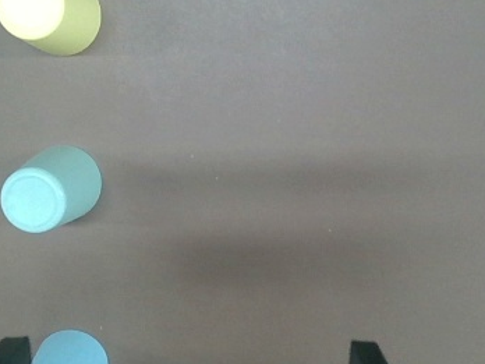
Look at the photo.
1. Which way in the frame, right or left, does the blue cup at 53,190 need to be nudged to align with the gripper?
right
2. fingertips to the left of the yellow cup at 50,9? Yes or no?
No
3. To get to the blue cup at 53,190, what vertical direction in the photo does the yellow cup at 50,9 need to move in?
down
